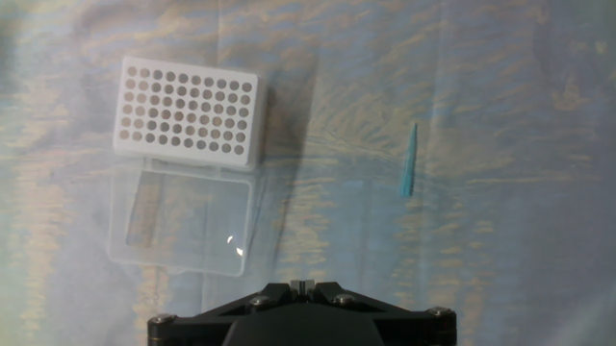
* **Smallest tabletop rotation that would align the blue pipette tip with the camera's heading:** 3 degrees
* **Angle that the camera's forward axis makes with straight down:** 2 degrees
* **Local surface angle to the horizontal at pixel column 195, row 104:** 2 degrees
